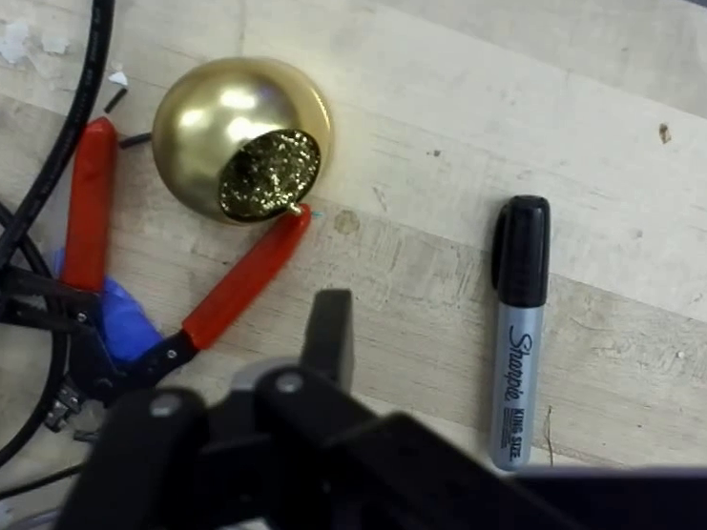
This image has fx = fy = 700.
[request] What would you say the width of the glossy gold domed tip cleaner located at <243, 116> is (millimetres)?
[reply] 69
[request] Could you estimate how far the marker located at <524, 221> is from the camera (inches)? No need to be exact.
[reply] 12
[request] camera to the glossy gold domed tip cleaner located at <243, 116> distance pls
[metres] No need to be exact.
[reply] 0.25
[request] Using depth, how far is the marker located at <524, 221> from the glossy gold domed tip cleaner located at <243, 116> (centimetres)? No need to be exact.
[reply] 13
